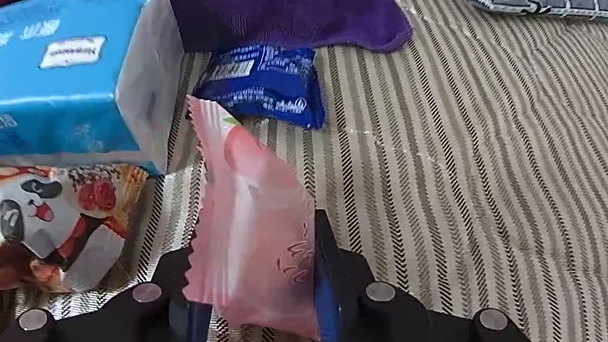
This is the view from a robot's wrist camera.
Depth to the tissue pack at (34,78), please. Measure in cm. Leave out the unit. 12.6
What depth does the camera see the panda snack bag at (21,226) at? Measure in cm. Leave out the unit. 9.6
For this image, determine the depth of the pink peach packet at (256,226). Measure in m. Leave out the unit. 0.088
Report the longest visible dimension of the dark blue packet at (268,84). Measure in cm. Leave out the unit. 5.9
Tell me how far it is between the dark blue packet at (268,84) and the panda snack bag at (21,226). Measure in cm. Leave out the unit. 11.5
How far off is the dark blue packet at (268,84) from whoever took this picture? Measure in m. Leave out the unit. 0.168
